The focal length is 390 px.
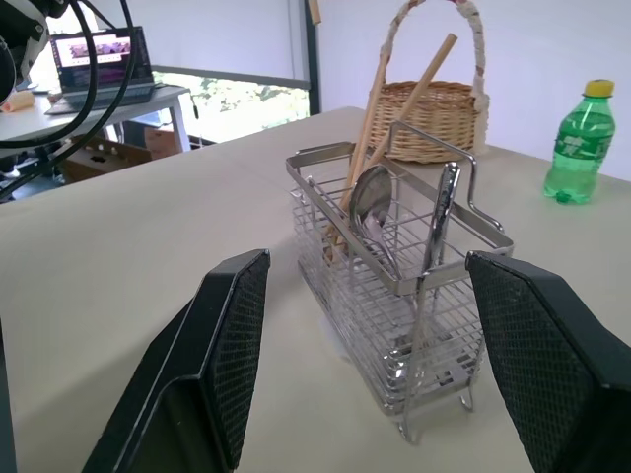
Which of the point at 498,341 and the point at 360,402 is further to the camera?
the point at 360,402

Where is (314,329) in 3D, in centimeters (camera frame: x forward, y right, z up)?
(36.3, 0.3, -8.6)

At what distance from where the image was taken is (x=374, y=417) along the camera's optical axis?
28.7 centimetres

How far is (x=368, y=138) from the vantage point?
0.38 m

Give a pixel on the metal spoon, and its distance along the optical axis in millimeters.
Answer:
[374,202], 259 millimeters

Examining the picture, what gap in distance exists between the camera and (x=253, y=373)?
8.3 cm

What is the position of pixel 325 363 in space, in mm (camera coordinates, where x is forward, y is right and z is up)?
(330, 13, -107)

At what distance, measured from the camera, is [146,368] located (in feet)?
0.20

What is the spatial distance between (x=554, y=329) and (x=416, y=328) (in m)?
0.17

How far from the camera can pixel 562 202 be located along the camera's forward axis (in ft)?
1.76

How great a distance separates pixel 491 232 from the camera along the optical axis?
0.24 metres

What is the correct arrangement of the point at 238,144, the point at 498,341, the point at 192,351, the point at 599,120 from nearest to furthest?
the point at 192,351, the point at 498,341, the point at 599,120, the point at 238,144

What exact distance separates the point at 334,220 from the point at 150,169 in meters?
0.56

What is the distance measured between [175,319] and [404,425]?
256mm

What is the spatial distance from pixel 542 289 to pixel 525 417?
25 millimetres

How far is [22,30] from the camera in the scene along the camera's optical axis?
271mm

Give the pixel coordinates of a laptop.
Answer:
[100, 64]

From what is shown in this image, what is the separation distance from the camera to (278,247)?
0.48m

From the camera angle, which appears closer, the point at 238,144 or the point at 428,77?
the point at 428,77
